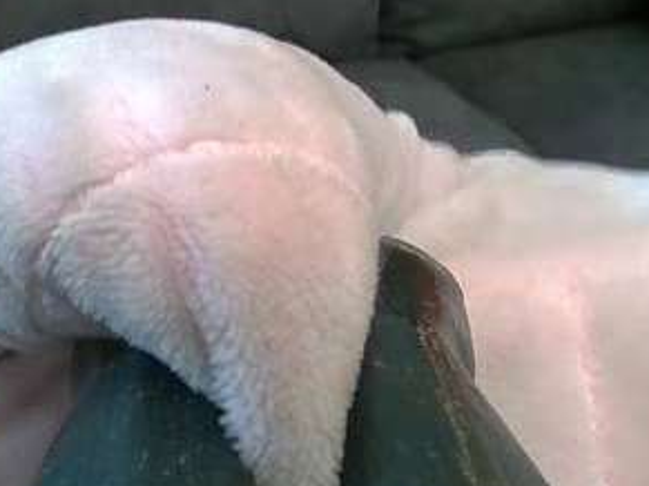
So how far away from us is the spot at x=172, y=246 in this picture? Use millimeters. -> 59 mm
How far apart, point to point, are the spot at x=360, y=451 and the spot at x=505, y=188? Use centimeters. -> 9 cm
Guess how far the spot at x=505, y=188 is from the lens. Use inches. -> 6 in
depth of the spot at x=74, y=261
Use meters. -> 0.06 m
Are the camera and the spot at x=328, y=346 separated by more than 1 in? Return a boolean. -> True
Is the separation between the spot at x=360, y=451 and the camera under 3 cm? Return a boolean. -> False
